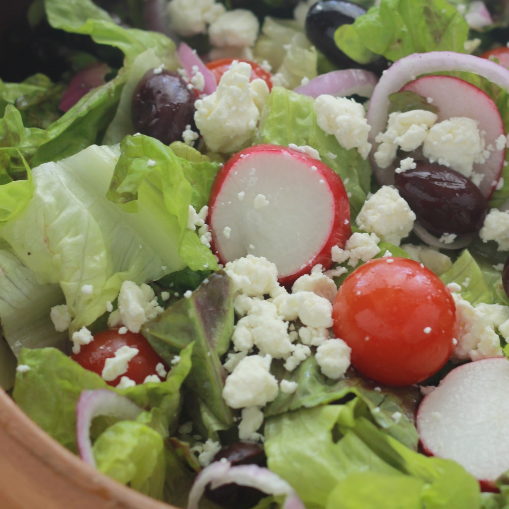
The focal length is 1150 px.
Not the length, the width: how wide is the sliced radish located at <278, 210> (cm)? 3.1
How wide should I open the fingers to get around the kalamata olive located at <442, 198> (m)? 0.014
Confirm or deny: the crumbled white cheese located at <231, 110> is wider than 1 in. No.
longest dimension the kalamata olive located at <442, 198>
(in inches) 0.9
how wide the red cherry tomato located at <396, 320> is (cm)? 2.6
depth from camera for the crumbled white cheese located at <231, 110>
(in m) 0.260
